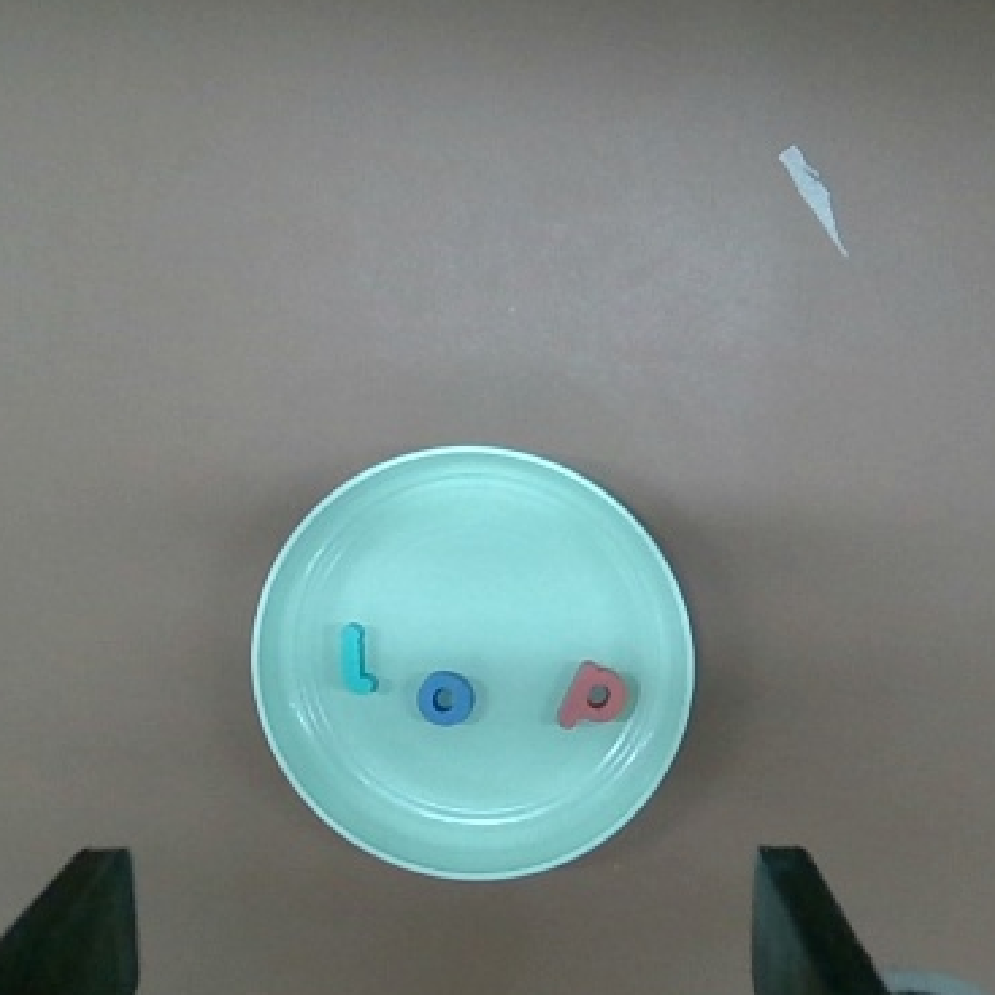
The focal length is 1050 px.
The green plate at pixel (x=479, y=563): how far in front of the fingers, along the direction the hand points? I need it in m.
Estimated 0.319 meters.

